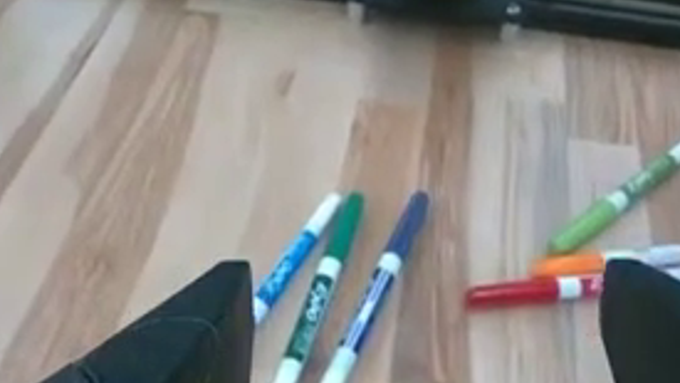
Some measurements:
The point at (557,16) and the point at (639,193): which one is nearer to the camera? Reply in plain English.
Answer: the point at (639,193)
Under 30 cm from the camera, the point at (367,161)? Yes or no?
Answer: no
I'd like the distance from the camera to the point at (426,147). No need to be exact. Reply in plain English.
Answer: The depth is 48 cm.
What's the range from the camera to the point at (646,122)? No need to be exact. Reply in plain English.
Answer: It's 50 cm away.
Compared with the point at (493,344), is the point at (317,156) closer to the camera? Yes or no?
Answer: no
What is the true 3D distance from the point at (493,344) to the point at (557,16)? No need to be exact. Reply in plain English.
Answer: About 26 cm, straight-line.
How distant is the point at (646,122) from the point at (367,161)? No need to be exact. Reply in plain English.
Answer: They're about 18 cm apart.
